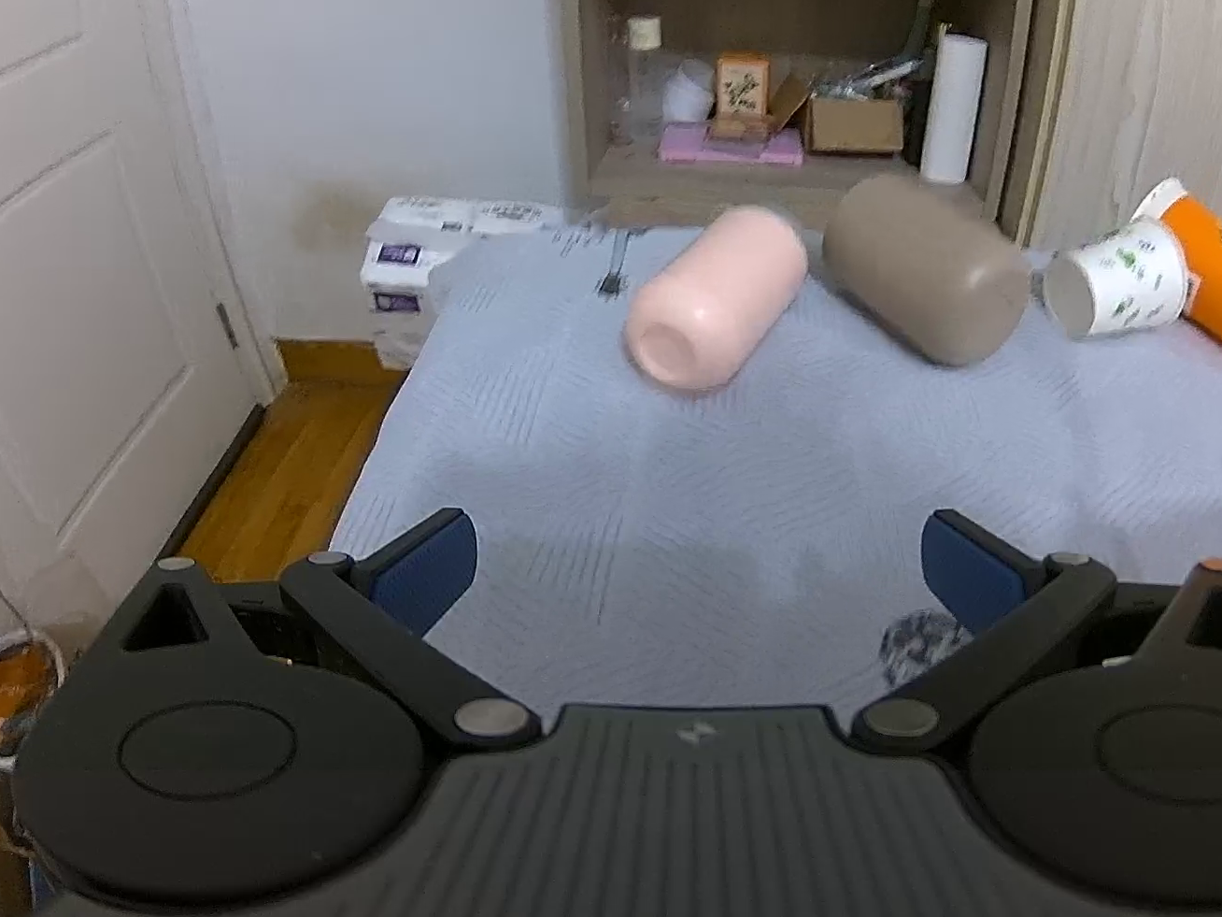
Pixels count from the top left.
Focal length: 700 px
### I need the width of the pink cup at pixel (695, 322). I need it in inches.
Approximately 2 inches.

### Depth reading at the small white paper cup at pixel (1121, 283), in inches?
14 inches or so.

